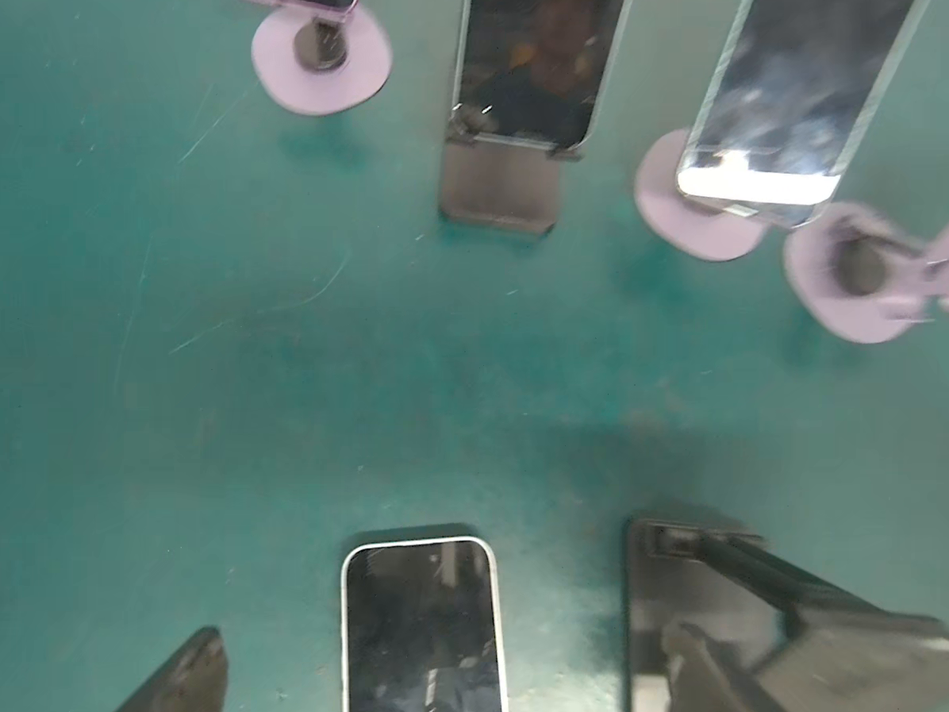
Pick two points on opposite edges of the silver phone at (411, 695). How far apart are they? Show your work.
Real size ≈ 7.3 cm
Endpoints: (344, 697), (505, 693)
Size in pixels = sqrt((505 - 344)^2 + (697 - 693)^2) = 161 px
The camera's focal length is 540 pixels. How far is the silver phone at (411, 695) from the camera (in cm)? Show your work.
Distance from the camera = focal length * real size / size in pixels = 540 * 7.3 / 161 = 24.5 cm
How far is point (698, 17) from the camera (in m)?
0.377
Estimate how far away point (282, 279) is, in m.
0.297
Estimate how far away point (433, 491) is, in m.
0.272
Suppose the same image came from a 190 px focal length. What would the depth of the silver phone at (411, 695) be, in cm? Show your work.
Distance from the camera = focal length * real size / size in pixels = 190 * 7.3 / 161 = 8.6 cm
